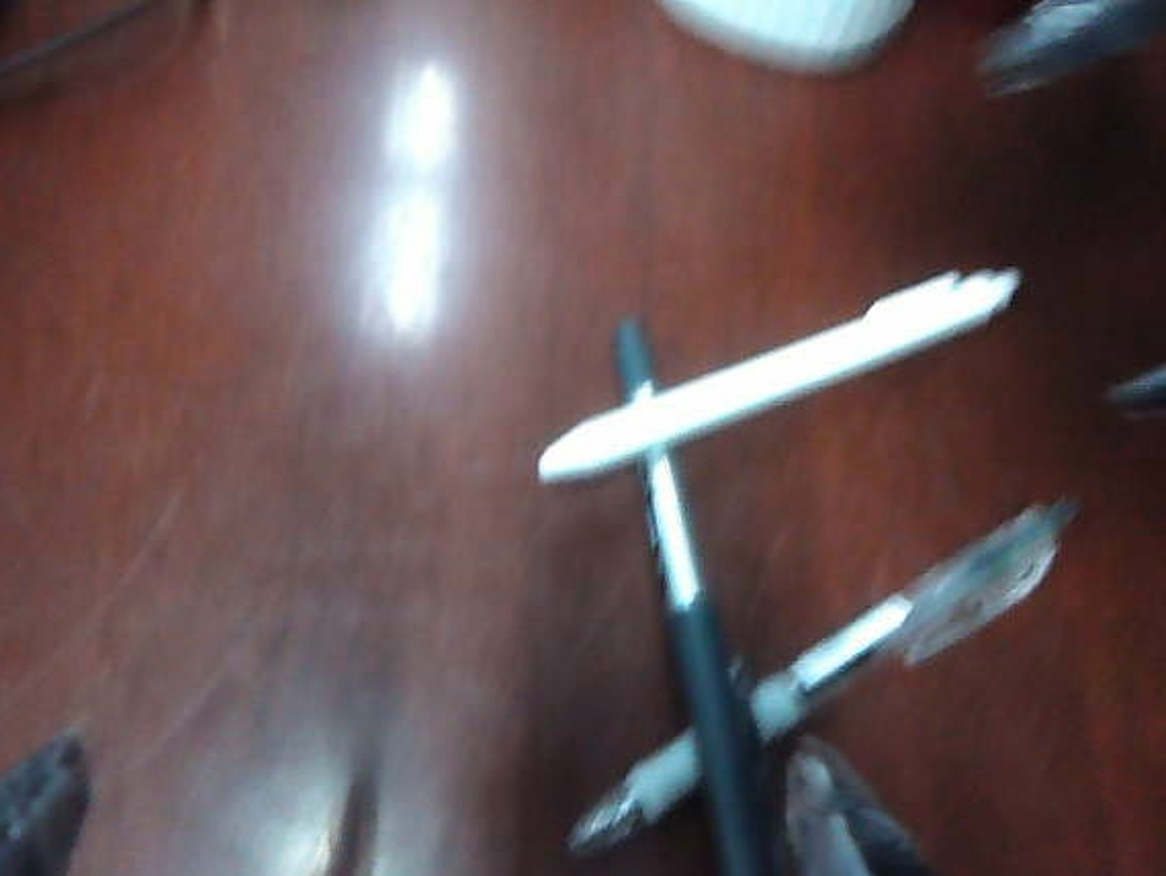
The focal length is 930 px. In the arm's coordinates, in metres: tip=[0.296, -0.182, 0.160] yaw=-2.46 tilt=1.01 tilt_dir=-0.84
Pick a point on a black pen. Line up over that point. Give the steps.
Black pen: at (686, 617)
Going straight down, the gripper lands at: (518, 858)
Error right in the image ≈ 0.036 m
Error up in the image ≈ 0.048 m
Image right, in the arm's axes = (cos(yaw), sin(yaw)) = (cos(-2.46), sin(-2.46)) = (-0.777, -0.630)
Image up, in the arm's axes = (-sin(yaw), cos(yaw)) = (0.630, -0.777)
Move = error right · image right + error up · image up = 0.036 · (-0.777, -0.630) + 0.048 · (0.630, -0.777) = (0.002, -0.060) m
New position = tip + move = (0.296, -0.182) + (0.002, -0.060) = (0.298, -0.242) m
Length of the move = √(0.002² + (-0.060)²) = 0.060 m
Already lined up (within 0.02 m)? 0.060 ≥ 0.02, so no
